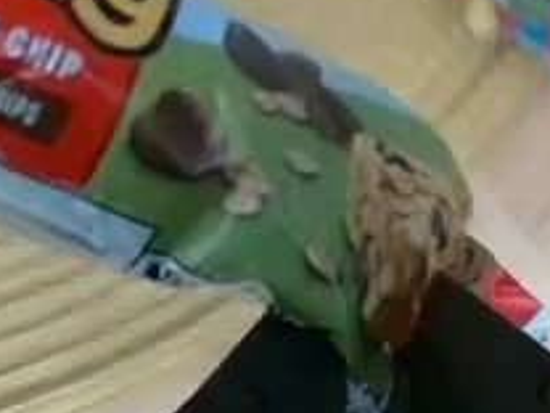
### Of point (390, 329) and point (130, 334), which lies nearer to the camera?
point (390, 329)

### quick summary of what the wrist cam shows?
A blurry close-up of a chip-flavoured snack wrapper with chocolate and oats printed on it, over a light tan surface with dark gripper parts at the bottom edge.

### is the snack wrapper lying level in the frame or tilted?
It's tilted, sloping down towards the right.

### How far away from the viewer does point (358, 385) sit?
84 mm

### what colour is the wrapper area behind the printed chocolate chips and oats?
It's green.

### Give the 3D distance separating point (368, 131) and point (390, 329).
19 mm

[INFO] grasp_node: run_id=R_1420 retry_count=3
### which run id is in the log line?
The run id is R_1420.

